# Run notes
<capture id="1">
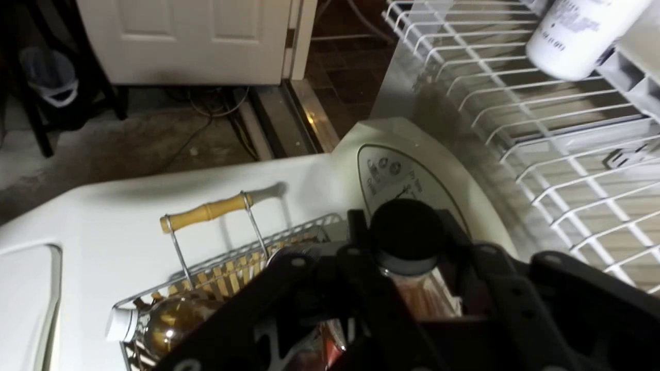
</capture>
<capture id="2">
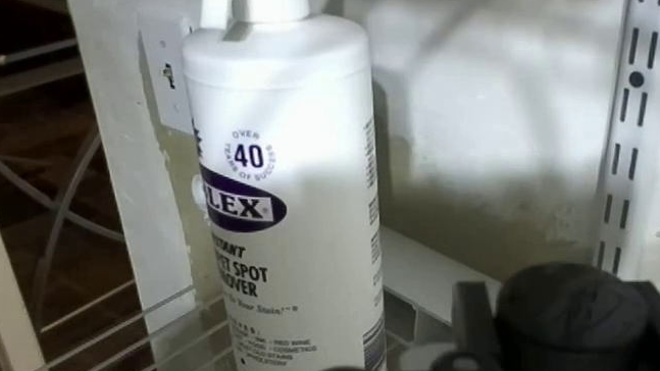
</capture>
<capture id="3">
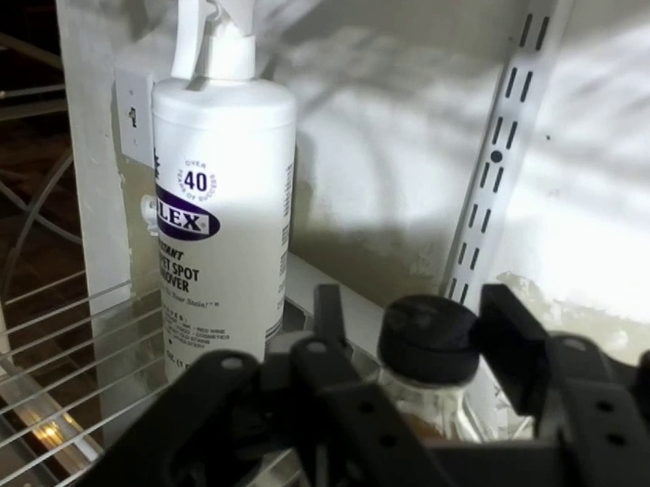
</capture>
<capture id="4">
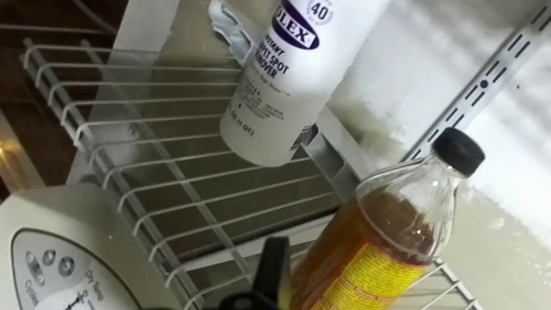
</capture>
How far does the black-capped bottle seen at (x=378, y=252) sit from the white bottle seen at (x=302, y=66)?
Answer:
186 mm
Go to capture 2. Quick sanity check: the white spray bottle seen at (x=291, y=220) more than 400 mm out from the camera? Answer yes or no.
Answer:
No
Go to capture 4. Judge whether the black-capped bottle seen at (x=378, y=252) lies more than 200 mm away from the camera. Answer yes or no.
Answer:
Yes
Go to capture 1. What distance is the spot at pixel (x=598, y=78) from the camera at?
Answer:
463 mm
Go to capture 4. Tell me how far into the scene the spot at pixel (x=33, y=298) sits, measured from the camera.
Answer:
570 mm
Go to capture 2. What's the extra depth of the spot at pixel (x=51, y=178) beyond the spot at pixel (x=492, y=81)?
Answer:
2125 mm
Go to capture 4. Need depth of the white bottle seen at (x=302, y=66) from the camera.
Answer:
420 mm
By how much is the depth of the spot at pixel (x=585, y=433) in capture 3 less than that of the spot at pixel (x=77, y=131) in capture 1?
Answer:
1787 mm
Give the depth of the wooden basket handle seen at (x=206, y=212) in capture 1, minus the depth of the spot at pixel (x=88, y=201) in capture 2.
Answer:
-2169 mm
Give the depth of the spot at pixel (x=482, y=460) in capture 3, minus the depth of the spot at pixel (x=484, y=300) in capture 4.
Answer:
-434 mm
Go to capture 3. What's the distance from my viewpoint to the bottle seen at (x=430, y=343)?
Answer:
160 mm
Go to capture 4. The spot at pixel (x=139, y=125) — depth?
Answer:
469 mm
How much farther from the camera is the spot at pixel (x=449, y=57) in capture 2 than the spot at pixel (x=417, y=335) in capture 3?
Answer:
298 mm
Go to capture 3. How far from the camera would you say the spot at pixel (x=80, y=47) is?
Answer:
668 mm
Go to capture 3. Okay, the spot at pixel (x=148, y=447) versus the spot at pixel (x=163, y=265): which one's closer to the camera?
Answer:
The spot at pixel (x=148, y=447)
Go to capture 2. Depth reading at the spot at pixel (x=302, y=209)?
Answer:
319 mm
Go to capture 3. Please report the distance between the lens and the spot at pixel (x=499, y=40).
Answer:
358 mm
